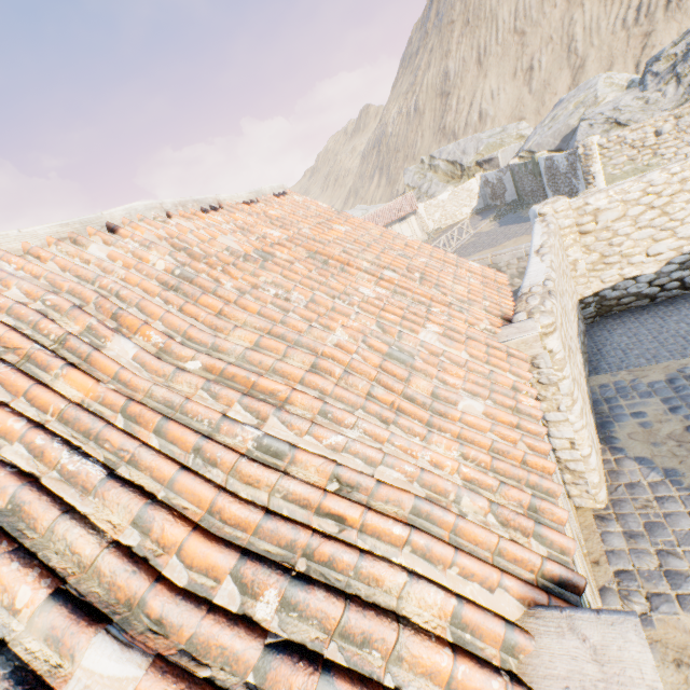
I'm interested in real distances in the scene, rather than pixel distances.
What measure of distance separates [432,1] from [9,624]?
112 metres

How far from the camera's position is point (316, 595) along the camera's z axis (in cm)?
133

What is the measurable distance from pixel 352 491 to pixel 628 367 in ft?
25.1

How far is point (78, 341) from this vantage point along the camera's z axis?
1993 millimetres

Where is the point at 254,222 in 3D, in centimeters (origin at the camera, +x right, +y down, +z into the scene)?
(-119, -162, 457)

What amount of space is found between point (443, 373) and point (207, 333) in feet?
6.01

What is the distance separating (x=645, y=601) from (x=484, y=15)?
81.1 metres

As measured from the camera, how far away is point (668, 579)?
3.86 meters

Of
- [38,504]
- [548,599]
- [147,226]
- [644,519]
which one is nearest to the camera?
[38,504]

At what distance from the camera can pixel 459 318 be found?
154 inches

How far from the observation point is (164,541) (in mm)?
1356

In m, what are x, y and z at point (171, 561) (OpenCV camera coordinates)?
(-0.67, 0.84, 1.33)

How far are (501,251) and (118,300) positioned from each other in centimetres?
1843

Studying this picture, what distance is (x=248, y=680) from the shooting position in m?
1.13

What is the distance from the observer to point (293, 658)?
117 centimetres

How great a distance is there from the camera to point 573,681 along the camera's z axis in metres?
1.28

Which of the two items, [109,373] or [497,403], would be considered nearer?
[109,373]

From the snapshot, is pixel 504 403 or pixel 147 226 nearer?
pixel 504 403

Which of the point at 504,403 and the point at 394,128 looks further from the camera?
the point at 394,128

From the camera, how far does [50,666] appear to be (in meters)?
1.02

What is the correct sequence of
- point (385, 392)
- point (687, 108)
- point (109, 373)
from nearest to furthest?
1. point (109, 373)
2. point (385, 392)
3. point (687, 108)

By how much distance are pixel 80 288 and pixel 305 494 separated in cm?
212

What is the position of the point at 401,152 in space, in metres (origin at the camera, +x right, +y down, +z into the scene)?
(11.32, -38.49, 69.00)
